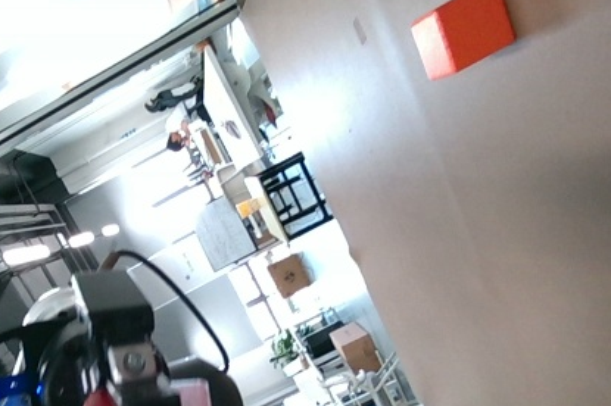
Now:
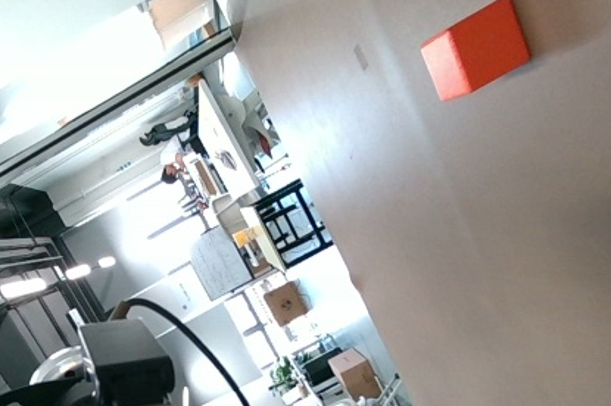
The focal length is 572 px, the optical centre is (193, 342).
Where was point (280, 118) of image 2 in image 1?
[282, 89]
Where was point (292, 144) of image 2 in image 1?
[294, 116]
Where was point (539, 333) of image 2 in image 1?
[522, 308]
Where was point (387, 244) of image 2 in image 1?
[384, 219]
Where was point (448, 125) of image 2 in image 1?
[440, 102]
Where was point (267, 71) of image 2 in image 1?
[270, 40]
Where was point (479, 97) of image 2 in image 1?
[466, 77]
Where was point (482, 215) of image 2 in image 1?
[471, 192]
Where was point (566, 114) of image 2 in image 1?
[547, 95]
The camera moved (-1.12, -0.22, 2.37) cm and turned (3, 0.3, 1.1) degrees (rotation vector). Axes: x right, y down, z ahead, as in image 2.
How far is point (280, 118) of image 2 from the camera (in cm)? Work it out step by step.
Same point in image 1: (282, 89)
Lens distortion: small
Corrected for the turn = (282, 89) rotated by (-3, -0.3, -1.1) degrees = (273, 123)
Disparity in x = 273 - 280 = -7 px, too small to triangulate
Depth by eye ≈ 131.1 cm
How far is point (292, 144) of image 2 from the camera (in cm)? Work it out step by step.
Same point in image 1: (294, 116)
Lens distortion: small
Corrected for the turn = (294, 116) rotated by (-3, -0.3, -1.1) degrees = (285, 148)
Disparity in x = 285 - 292 = -7 px, too small to triangulate
Depth by eye ≈ 133.5 cm
